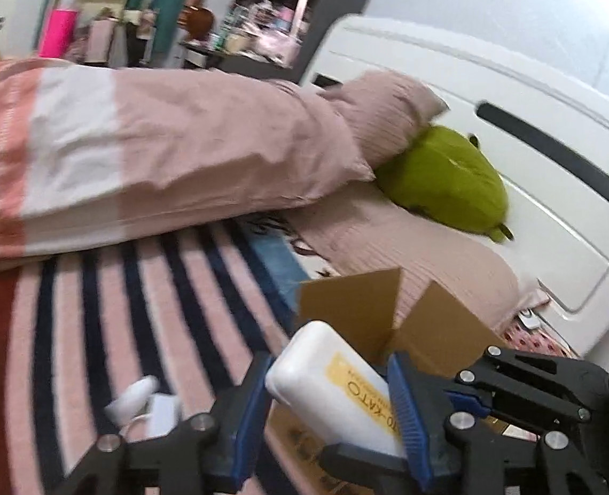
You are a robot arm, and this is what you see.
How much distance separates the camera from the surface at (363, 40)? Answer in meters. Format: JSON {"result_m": 1.118}
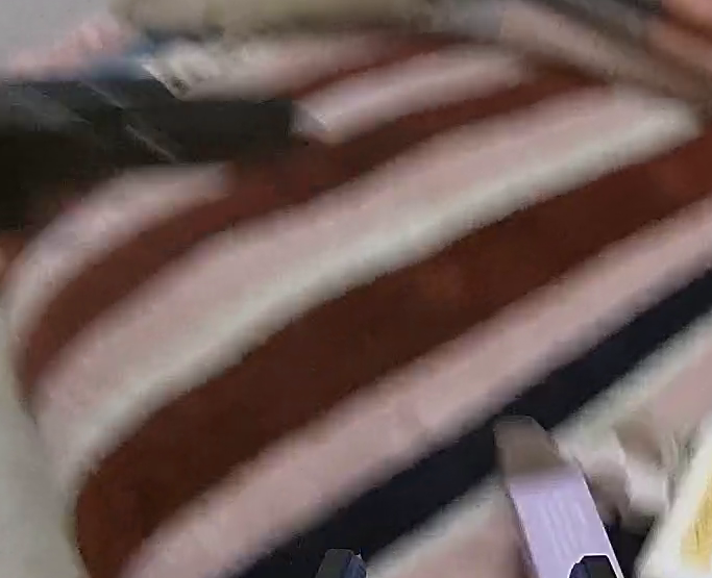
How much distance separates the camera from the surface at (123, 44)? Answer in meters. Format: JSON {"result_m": 0.741}
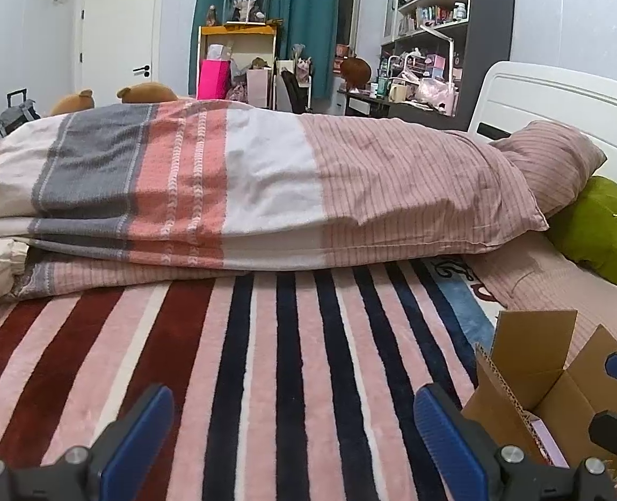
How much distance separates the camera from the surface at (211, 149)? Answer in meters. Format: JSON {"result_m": 0.557}
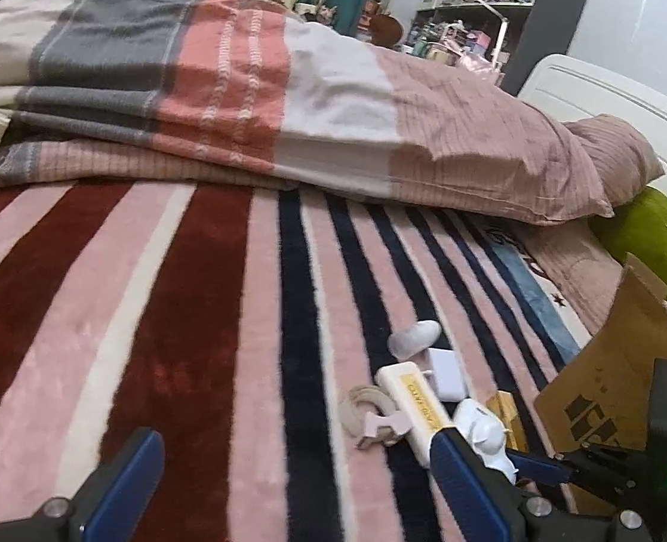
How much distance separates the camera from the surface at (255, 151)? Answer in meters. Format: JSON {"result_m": 0.438}
